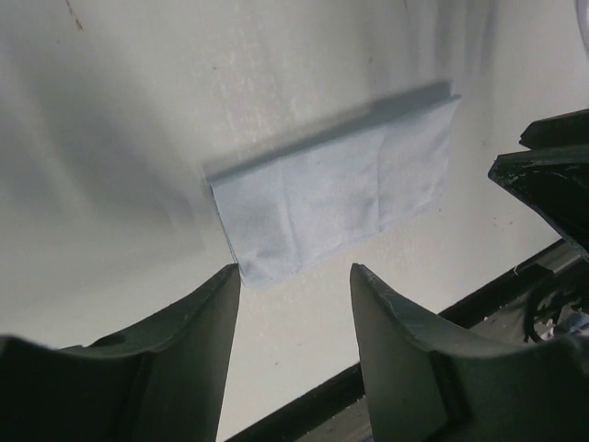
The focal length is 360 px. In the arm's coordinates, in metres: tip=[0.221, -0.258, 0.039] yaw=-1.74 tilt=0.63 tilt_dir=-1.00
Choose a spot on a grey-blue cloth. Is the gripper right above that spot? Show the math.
Grey-blue cloth: at (293, 207)
Going straight down, the gripper lands at: (263, 234)
Offset right in the picture ≈ 0.016 m
Offset up in the picture ≈ 0.011 m
Picture right, in the arm's axes = (cos(yaw), sin(yaw)) = (cos(-1.74), sin(-1.74)) = (-0.168, -0.986)
Picture up, in the arm's axes = (-sin(yaw), cos(yaw)) = (0.986, -0.168)
Move = offset right × picture right + offset up × picture up = 0.016 × (-0.168, -0.986) + 0.011 × (0.986, -0.168) = (0.008, -0.018) m
New position = tip + move = (0.221, -0.258) + (0.008, -0.018) = (0.229, -0.276) m
Distance to move = √(0.008² + (-0.018)²) = 0.01970 m
Lined up (within 0.02 m)? 0.01970 < 0.02, so yes
